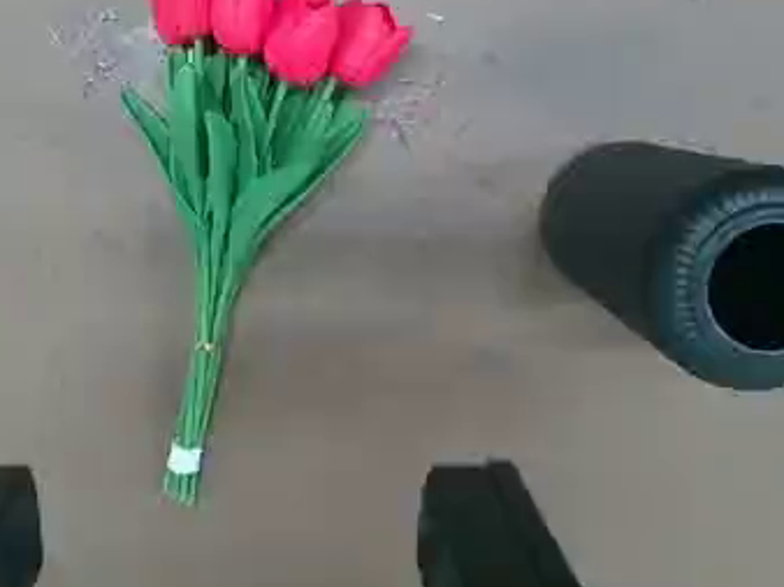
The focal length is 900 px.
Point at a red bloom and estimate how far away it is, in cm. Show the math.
Location: (372, 40)
Endpoints: (365, 83), (380, 3)
Apparent size = √((380 - 365)² + (83 - 3)²) = 81 px
Actual size ≈ 4.5 cm
Depth = focal length · actual size / apparent size = 900 · 4.5 / 81 = 50.0 cm
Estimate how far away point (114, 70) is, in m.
0.543
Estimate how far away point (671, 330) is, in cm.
37.8
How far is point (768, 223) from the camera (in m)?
0.375
